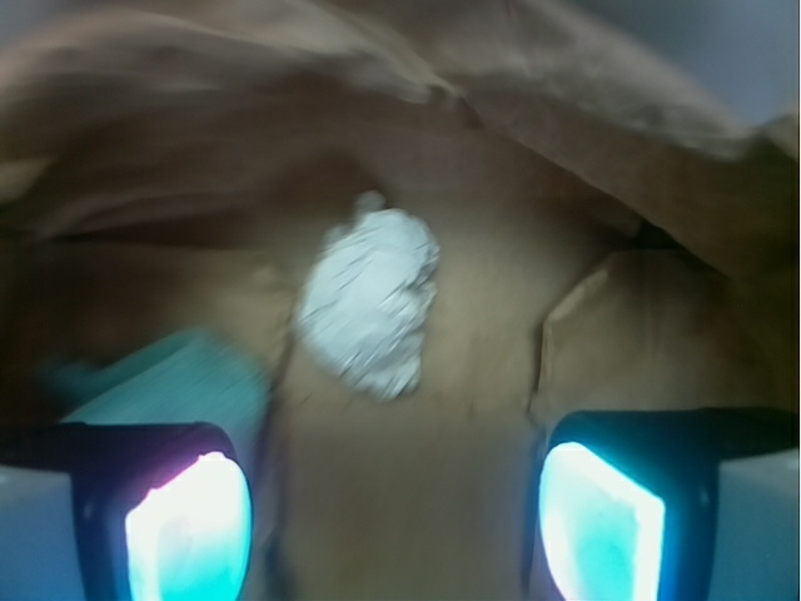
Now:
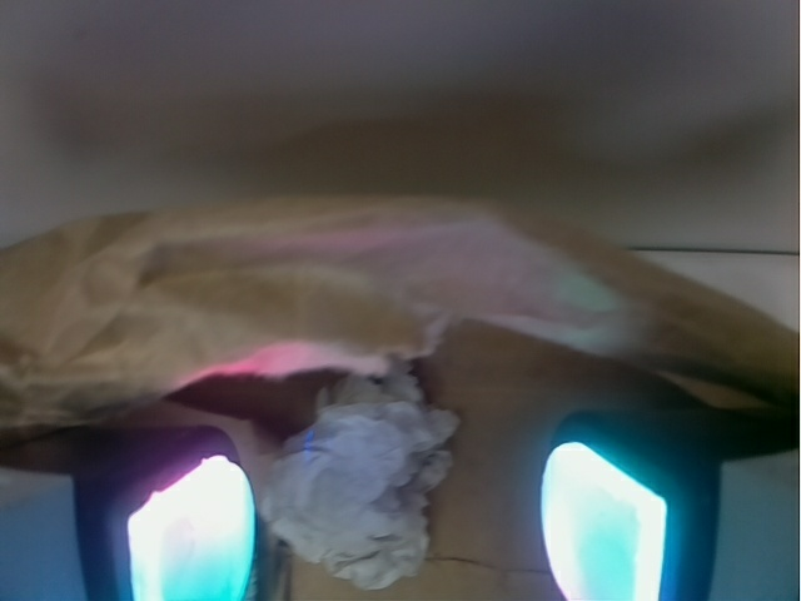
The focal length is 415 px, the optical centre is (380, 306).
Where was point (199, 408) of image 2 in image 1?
[200, 258]
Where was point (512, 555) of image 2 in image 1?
[478, 384]
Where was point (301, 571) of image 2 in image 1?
[294, 412]
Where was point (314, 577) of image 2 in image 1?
[307, 417]
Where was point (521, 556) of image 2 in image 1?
[485, 385]
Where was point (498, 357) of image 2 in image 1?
[461, 217]
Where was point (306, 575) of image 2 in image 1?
[299, 415]
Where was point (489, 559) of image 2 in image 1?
[460, 389]
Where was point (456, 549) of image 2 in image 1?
[431, 381]
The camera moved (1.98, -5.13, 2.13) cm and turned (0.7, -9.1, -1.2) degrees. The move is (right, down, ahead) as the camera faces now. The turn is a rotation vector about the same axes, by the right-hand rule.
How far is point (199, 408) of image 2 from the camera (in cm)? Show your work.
In image 1: (200, 258)
Lens distortion: small
Corrected for the turn = (200, 258) rotated by (-0.7, 9.1, 1.2) degrees = (275, 263)
Parallax in y = 263 - 408 = -145 px
Pixels from centre = 263 - 306 = -43 px
Depth = (focal length * move down - pixels from centre * move ahead) / parallax = (415 * (-5.13) - (-43) * 2.13) / (-145) = (-2128.95 - (-91.59)) / (-145) = -2037.36 / (-145) = 14.1 cm
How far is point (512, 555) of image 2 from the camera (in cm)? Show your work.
In image 1: (478, 384)
Lens distortion: too large to triangulate
Estimated depth ≈ 13.9 cm
